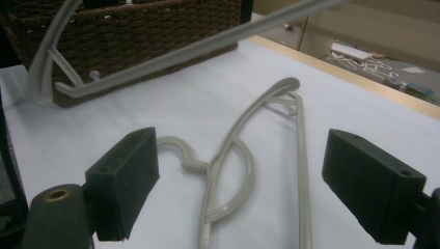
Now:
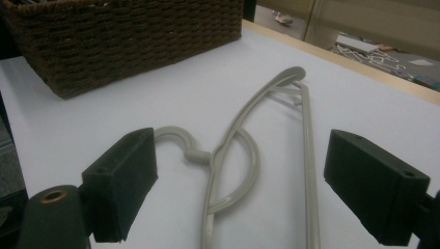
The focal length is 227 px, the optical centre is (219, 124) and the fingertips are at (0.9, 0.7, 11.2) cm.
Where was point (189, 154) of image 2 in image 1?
[186, 163]
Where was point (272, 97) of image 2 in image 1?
[267, 106]
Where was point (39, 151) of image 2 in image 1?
[38, 159]
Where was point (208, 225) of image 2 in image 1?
[205, 234]
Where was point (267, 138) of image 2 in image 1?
[262, 148]
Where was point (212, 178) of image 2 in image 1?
[209, 188]
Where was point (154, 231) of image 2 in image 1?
[152, 240]
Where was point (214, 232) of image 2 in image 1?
[211, 241]
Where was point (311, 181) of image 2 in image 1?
[305, 190]
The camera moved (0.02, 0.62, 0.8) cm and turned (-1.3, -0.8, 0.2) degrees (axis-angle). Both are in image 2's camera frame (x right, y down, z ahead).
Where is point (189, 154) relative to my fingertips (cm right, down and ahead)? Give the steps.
Match in image 1: (186, 163)
Lens distortion: small
Corrected for the turn = (186, 163) rotated by (1.3, 0.8, -0.2) degrees = (189, 158)
Parallax in y = 158 - 154 = 4 px, too small to triangulate
Depth ≈ 24.5 cm
Right of the camera = (x - centre x) · depth / focal length = (189 - 219) · 24.5 / 227 = -3.2 cm
Down from the camera = (y - centre y) · depth / focal length = (154 - 124) · 24.5 / 227 = 3.2 cm
Offset = (right, down, depth) - fingertips = (-3.2, 3.2, 24.5) - (0.9, 0.7, 11.2) = (-4.1, 2.5, 13.3) cm
Between the fingers? no
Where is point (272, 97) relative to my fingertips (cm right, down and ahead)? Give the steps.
Match in image 1: (267, 106)
Lens distortion: small
Corrected for the turn = (267, 106) rotated by (1.3, 0.8, -0.2) degrees = (270, 101)
Parallax in y = 101 - 97 = 4 px, too small to triangulate
Depth ≈ 34.5 cm
Right of the camera = (x - centre x) · depth / focal length = (272 - 219) · 34.5 / 227 = 8.1 cm
Down from the camera = (y - centre y) · depth / focal length = (97 - 124) · 34.5 / 227 = -4.1 cm
Offset = (right, down, depth) - fingertips = (8.1, -4.1, 34.5) - (0.9, 0.7, 11.2) = (7.2, -4.8, 23.3) cm
Between the fingers? no
